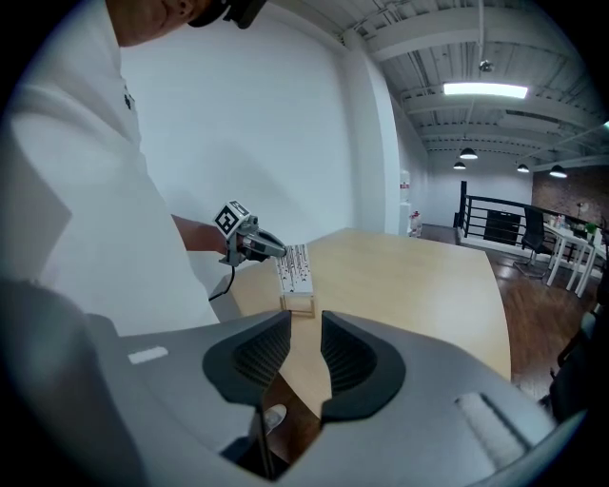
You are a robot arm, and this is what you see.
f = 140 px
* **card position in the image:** (296, 266)
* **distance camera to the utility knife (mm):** no utility knife visible
